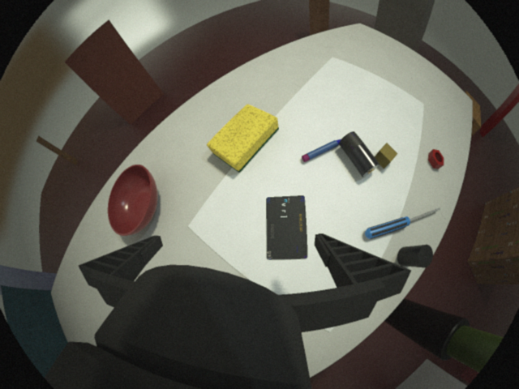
How far forward is the sponge near (243, 136), measured from the fingertips along where the gripper points?
Answer: The fingertips would draw even with the sponge near (243, 136) after a forward move of 16.2 cm.
find the forward offset of the card from the fingertips along the gripper's axis
Answer: The approach depth from the fingertips to the card is about 10.9 cm.
Closer to the jaws, the battery or is it the bowl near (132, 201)?
Answer: Checking the battery against the bowl, the one nearer my gripper is the battery.
need to line the fingers up with the screwdriver, which way, left or right?
Answer: From the hand's current position, the screwdriver is to the right.
Fingertips to the cube near (385, 156): how far?
Answer: The distance from the fingertips to the cube near (385, 156) is 24.1 cm.
How far am I from the pen, measured at the fingertips?
Answer: From the end effector fingertips to the pen it is 19.5 cm.
How much do I need to move up or down, in my own frame, to center the gripper on the cylinder?
Answer: Aligning the fingers with the cylinder, as seen in the wrist camera, takes a vertical move of 5.1 cm down.
how far left right up down to get on pixel (210, 94)
Answer: The alignment correction needed for pixel (210, 94) in the tool frame is 9.4 cm to the left and 19.0 cm up.
